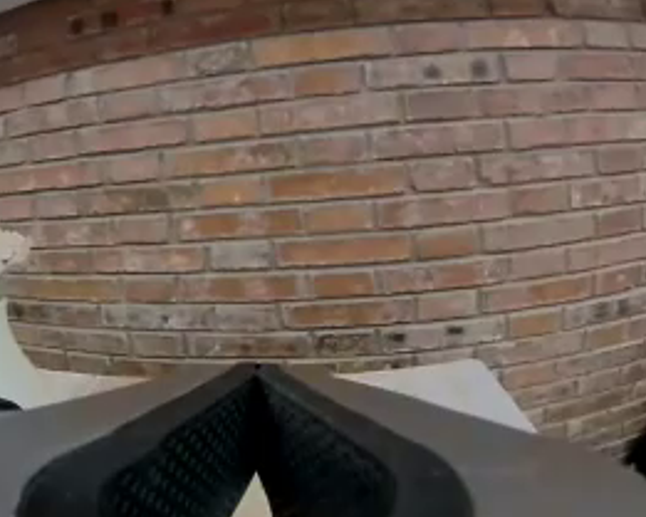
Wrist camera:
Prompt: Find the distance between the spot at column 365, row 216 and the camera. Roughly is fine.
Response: Close to 65 cm.

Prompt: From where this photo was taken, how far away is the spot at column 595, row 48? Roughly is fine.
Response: Somewhere near 57 cm.

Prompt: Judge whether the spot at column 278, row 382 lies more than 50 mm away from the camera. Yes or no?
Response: yes

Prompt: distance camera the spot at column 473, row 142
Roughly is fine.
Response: The spot at column 473, row 142 sits about 62 cm away.

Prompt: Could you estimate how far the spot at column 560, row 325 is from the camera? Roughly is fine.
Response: 73 cm, roughly.

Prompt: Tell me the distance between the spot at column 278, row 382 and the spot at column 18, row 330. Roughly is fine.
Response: Close to 93 cm.

